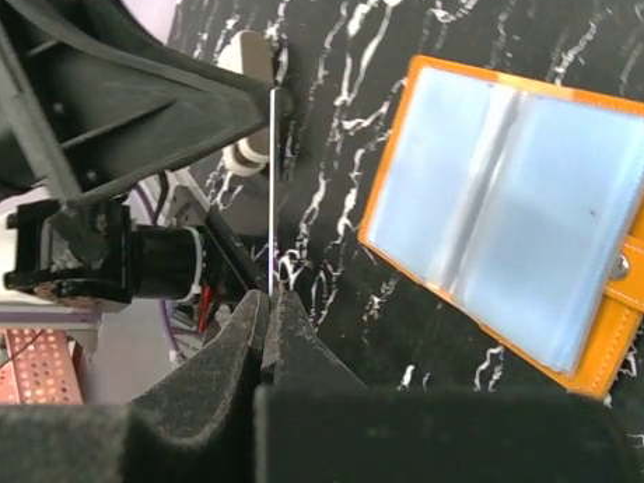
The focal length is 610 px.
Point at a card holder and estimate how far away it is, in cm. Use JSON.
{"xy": [515, 217], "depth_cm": 24.1}
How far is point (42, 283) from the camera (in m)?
0.429
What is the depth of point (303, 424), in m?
0.033
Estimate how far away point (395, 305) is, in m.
0.315
